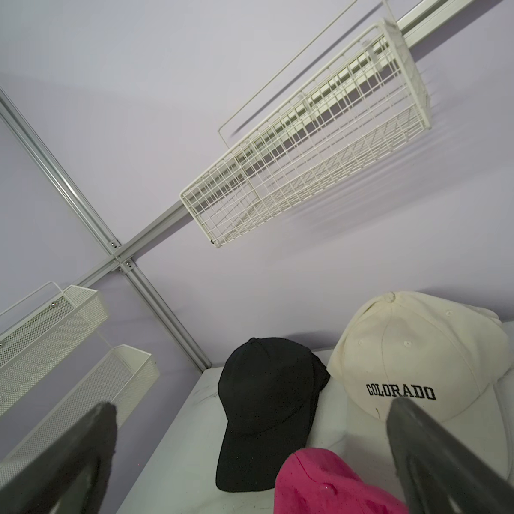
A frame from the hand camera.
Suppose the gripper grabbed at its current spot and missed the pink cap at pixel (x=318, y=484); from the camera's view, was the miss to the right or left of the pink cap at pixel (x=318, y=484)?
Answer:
Left
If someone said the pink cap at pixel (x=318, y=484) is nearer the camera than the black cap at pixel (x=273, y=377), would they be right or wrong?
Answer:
Right
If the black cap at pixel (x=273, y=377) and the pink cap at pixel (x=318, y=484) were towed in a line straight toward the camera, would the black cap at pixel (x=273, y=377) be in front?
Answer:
No
